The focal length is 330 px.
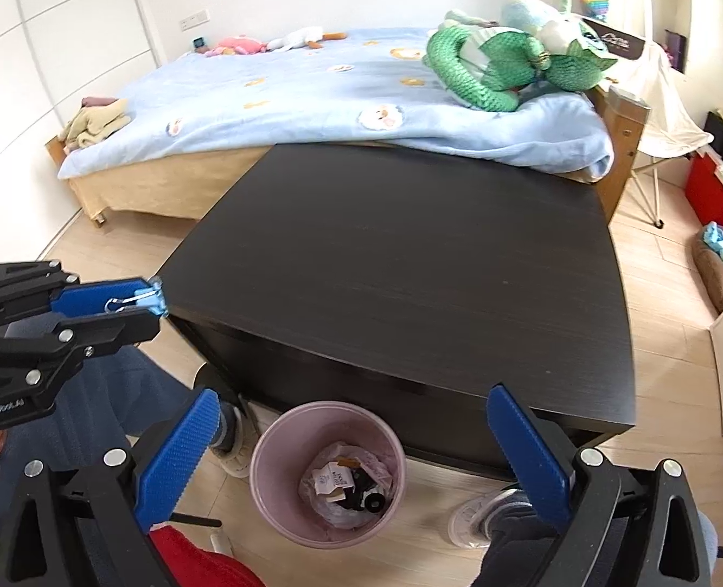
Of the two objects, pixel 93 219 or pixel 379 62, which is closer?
pixel 379 62

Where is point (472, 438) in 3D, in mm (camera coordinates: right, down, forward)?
(154, 199, 412)

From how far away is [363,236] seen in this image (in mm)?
398

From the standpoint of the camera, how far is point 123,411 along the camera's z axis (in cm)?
29.2

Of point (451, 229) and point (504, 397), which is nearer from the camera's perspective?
point (504, 397)

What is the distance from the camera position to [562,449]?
0.07 meters

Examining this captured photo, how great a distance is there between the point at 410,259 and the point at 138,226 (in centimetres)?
132.3

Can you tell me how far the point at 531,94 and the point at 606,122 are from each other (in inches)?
8.29

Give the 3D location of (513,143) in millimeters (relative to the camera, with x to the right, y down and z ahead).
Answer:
(248, -243, 462)

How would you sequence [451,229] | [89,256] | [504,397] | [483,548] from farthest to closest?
[89,256], [483,548], [451,229], [504,397]

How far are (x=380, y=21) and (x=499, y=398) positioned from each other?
1.73 m

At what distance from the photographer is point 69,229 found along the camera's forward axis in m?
1.34

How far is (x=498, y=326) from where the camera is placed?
300mm

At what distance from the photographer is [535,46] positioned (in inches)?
15.66

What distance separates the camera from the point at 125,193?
926 mm

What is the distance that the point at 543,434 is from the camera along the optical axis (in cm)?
7.7

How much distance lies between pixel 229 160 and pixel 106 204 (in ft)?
2.80
